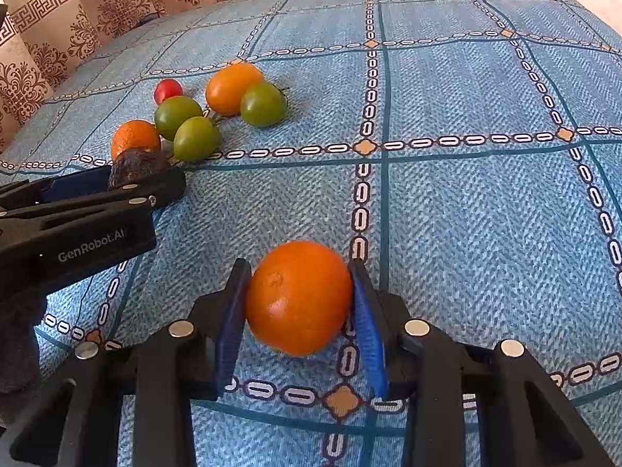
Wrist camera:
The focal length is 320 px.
> Reading the image from its left edge, does the red fruit at x=167, y=88 come later than the green fruit at x=263, y=103?
No.
> Coming at the red fruit at x=167, y=88 from the same side as the green fruit at x=263, y=103: is that the left or right in the camera image?
Right.
> Suppose one were moved onto the camera's line of sight to the other, both keeping their distances. Which of the green fruit at x=263, y=103 or the orange fruit at x=298, y=301 would do the blocking?
The orange fruit.
> Which has less clearance from the photo's bottom edge, the orange fruit at x=298, y=301 or the red fruit at x=167, y=88?
The orange fruit.
